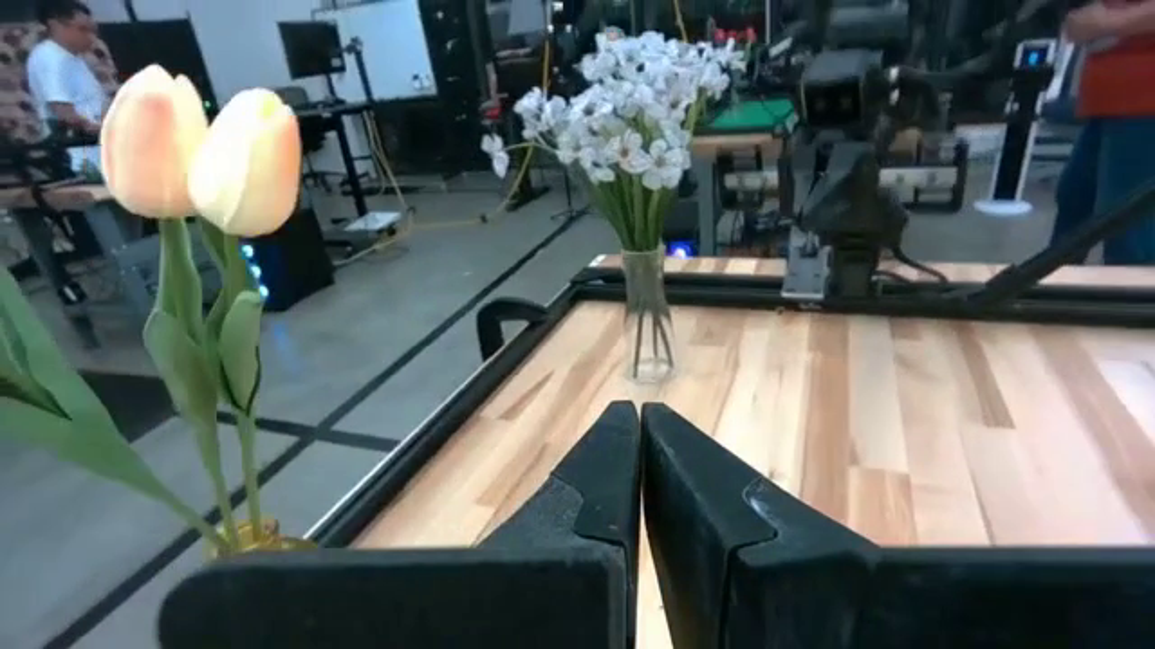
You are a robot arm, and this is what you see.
Q1. For grasp planning, which is the physically smaller object: the vase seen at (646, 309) or the peach bud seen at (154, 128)?
A1. the peach bud

Q2. If the robot picked up the peach bud, which horizontal direction would it need to carry it to reach the vase?
A2. right

Q3. To get to the vase, what vertical direction in the photo does the peach bud need to move in?
A3. down

Q4. Thinking about the peach bud, would the vase need to go farther away from the camera or closer to the camera to end up in the same spot?
A4. closer

